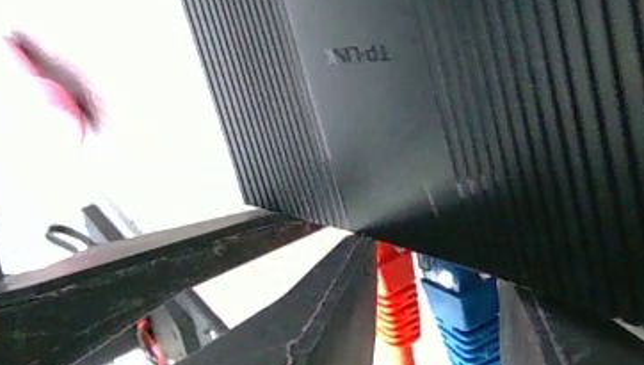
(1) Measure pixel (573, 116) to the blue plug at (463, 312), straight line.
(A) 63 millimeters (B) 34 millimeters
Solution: (A) 63 millimeters
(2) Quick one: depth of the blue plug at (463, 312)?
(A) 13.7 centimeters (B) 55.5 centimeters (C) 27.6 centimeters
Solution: (A) 13.7 centimeters
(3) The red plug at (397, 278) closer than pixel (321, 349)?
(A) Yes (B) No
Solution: (B) No
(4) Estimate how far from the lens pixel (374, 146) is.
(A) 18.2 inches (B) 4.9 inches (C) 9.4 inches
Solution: (B) 4.9 inches
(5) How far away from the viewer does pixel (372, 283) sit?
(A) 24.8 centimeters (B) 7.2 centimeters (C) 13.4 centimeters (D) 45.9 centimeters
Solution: (C) 13.4 centimeters
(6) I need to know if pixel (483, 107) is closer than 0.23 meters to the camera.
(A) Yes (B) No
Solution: (A) Yes
